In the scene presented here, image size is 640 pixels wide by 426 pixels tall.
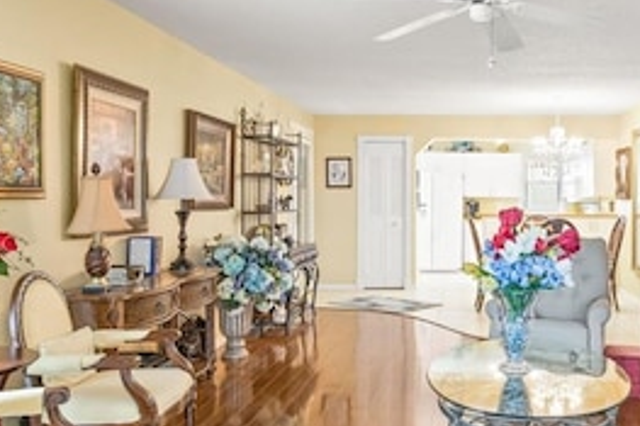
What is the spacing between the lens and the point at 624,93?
7037mm

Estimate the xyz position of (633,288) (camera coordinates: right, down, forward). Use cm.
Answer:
(415, 100, 838)

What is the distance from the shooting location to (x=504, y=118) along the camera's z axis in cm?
906

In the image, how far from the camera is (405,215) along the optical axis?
9.41m

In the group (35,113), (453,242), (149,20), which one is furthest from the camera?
(453,242)

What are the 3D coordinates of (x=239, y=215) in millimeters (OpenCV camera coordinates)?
(-696, 18, 6939)

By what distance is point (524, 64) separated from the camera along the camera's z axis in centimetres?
580

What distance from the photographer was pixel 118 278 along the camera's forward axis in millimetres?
4363

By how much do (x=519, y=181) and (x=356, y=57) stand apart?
583 cm

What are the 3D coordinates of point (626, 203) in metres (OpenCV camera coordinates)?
(4.04, -0.13, 8.37)

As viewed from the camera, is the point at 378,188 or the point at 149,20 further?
the point at 378,188

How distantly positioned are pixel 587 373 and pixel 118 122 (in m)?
3.24

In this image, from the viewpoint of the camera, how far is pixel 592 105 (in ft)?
26.4

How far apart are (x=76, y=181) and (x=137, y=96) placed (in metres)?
0.89

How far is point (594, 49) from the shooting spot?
16.6 ft

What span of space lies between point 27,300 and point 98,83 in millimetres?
1504

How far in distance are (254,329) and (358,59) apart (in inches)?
108

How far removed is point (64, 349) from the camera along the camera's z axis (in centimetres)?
325

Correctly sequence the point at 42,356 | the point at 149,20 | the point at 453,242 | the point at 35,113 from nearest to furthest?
the point at 42,356 < the point at 35,113 < the point at 149,20 < the point at 453,242

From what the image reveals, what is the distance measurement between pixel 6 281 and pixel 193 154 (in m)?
2.23

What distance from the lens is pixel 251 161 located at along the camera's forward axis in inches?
287

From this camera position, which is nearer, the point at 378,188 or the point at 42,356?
the point at 42,356

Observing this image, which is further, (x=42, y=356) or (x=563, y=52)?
(x=563, y=52)
